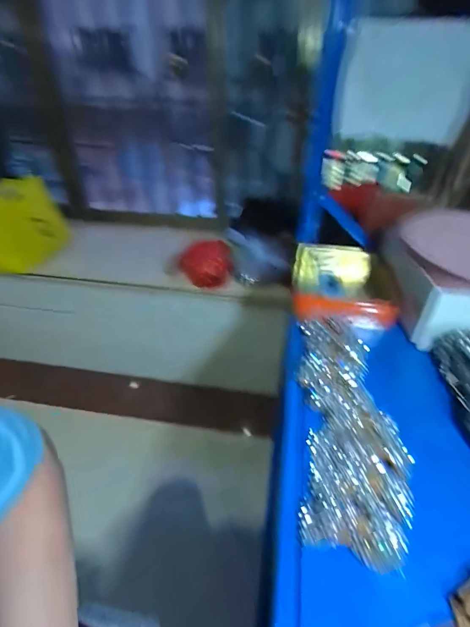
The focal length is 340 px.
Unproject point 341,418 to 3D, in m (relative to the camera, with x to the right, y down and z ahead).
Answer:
(0.146, 0.144, 0.461)

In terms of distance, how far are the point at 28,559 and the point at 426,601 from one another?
1.132ft

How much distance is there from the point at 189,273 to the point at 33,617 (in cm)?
90.1

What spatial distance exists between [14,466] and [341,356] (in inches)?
17.99

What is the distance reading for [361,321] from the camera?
65.9cm

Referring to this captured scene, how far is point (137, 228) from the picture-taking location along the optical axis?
1.495m

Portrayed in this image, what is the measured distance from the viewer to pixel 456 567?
32.6cm

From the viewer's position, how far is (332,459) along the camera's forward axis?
417mm

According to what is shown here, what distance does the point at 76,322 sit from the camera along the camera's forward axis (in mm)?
1259

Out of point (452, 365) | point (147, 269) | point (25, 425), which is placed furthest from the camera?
point (147, 269)

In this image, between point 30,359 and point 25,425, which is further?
point 30,359

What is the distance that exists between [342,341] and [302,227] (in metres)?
0.412

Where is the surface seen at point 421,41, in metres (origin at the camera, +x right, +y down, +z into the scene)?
(0.373, -0.543, 0.671)

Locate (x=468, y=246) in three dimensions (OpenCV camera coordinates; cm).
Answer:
(47.9, -13.8, 68.9)

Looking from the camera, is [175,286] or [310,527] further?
[175,286]

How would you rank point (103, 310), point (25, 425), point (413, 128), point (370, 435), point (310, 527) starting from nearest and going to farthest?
1. point (25, 425)
2. point (310, 527)
3. point (370, 435)
4. point (413, 128)
5. point (103, 310)

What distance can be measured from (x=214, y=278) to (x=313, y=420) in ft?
2.175

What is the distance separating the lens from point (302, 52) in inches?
45.27

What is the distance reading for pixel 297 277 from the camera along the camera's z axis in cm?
88.1

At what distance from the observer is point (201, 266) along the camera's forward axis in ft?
3.436

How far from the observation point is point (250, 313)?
3.507 ft

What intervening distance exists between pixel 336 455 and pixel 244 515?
745 mm

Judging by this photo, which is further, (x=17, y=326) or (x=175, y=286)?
(x=17, y=326)
